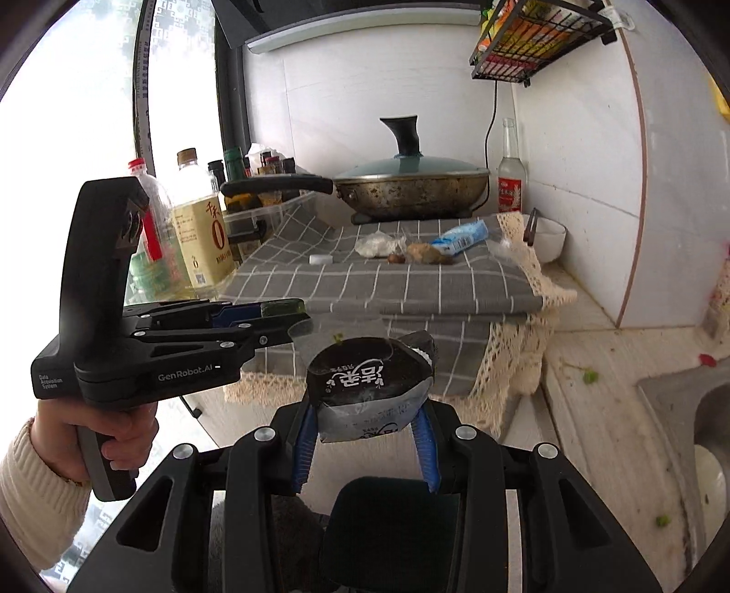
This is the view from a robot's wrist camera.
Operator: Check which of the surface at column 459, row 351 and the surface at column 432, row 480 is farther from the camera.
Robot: It's the surface at column 459, row 351.
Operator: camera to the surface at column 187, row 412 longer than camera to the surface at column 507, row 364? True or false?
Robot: true
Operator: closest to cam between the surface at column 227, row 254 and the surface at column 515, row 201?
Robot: The surface at column 227, row 254, by the look of it.
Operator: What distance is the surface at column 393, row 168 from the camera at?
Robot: 418 millimeters.
